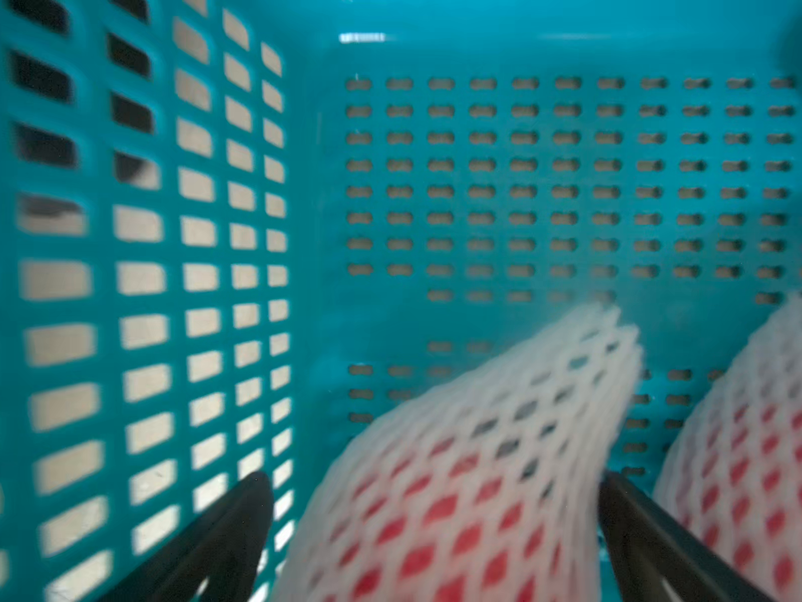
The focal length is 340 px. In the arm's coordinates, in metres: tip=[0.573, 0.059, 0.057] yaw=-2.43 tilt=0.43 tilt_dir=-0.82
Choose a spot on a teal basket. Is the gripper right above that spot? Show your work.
Teal basket: pixel (279, 203)
Going straight down, the gripper lands at: (436, 436)
Offset right in the image ≈ -0.053 m
Offset up in the image ≈ 0.078 m
Image right, in the arm's axes = (cos(yaw), sin(yaw)) = (cos(-2.43), sin(-2.43)) = (-0.757, -0.653)
Image up, in the arm's axes = (-sin(yaw), cos(yaw)) = (0.653, -0.757)
Move = offset right * image right + offset up * image up = -0.053 * (-0.757, -0.653) + 0.078 * (0.653, -0.757) = (0.091, -0.024) m
New position = tip + move = (0.573, 0.059) + (0.091, -0.024) = (0.664, 0.035) m
Distance to move = sqrt(0.091^2 + (-0.024)^2) = 0.094 m
Lined up (within 0.02 m)? 0.094 >= 0.02, so no
